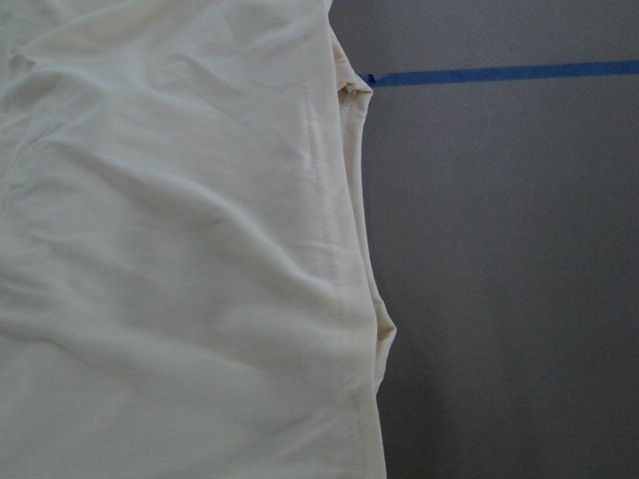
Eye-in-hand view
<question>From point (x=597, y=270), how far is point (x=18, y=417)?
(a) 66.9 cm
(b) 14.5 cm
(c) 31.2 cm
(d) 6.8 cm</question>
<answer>c</answer>
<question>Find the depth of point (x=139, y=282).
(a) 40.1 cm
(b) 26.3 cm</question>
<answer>b</answer>
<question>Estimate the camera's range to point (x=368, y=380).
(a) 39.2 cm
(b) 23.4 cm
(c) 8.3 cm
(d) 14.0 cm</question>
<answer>b</answer>
